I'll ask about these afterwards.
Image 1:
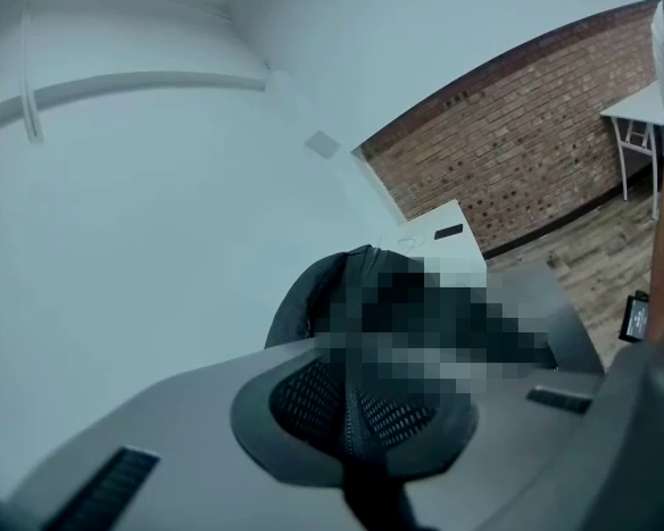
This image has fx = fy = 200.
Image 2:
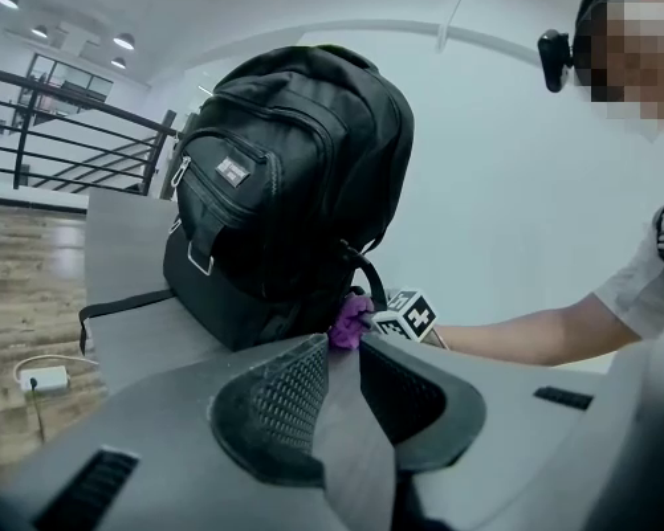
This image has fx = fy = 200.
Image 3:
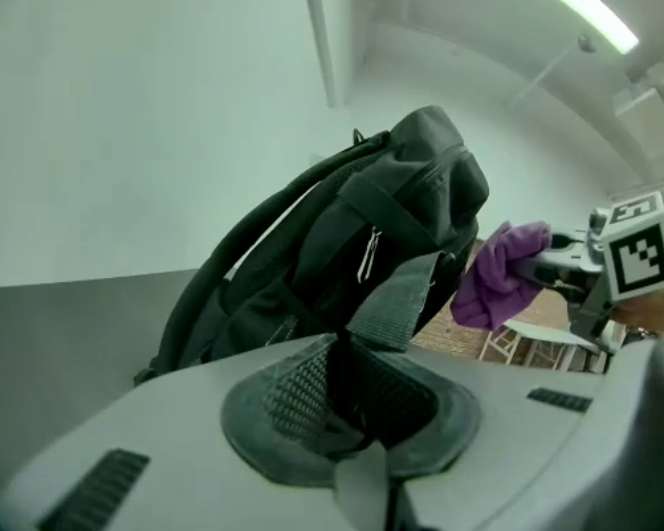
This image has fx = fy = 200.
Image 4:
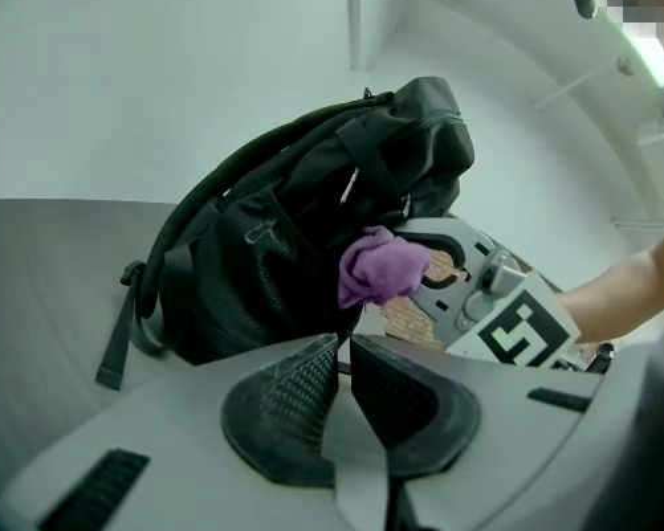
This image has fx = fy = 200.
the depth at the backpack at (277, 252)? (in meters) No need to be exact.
0.19
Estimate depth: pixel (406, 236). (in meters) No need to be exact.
0.19
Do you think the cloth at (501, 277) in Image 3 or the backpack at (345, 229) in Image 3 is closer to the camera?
backpack
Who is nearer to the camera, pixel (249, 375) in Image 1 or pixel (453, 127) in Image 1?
pixel (249, 375) in Image 1
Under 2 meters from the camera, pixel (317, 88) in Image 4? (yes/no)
Yes
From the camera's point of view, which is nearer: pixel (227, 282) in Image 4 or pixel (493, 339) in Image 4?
pixel (493, 339) in Image 4
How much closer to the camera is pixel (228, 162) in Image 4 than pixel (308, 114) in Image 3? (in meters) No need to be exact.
0.91
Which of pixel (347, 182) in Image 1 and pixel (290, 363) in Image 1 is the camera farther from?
pixel (347, 182) in Image 1
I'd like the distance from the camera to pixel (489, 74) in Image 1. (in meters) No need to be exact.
0.71
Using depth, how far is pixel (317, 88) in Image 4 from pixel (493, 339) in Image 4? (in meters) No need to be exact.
1.44
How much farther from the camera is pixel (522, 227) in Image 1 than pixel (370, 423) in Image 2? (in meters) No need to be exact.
0.92
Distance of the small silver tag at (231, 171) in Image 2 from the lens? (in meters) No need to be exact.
0.21
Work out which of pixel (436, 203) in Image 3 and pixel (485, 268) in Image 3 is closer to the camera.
pixel (436, 203) in Image 3
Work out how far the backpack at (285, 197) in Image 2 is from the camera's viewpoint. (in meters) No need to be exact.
0.18
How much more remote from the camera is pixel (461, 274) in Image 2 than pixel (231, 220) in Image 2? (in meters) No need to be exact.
0.47
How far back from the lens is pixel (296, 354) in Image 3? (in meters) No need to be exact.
0.09
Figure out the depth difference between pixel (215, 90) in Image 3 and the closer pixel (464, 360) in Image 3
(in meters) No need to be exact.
0.36
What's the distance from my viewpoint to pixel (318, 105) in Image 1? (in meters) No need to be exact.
1.11
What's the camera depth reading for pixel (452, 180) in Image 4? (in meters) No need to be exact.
0.22
